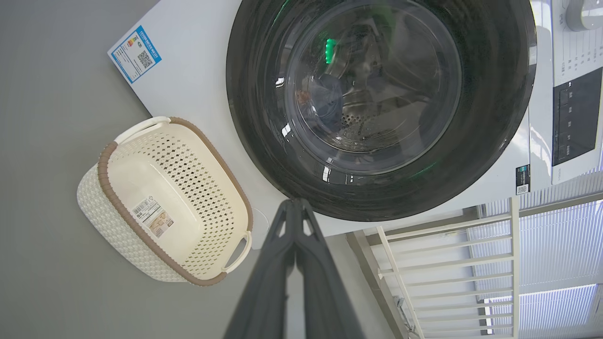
1. From where this photo was taken, how far away is point (491,108) (inches)? Format: JSON
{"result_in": 12.7}
2. How far away does point (386,100) sit from the point where this was shot (inches)? Format: JSON
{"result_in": 15.8}
3. From this vantage point, how far off is point (55,44) (inches)? Format: JSON
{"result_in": 14.9}
4. Give the depth of point (213,241) relative to the camera. [inches] Format: JSON
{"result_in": 19.4}
5. Is point (270,211) farther from the camera than point (334,93), or is it the other way around? Format: JSON
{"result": "point (270,211)"}
6. 40 inches: is point (345,159) farther than that from the camera? Format: JSON
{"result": false}
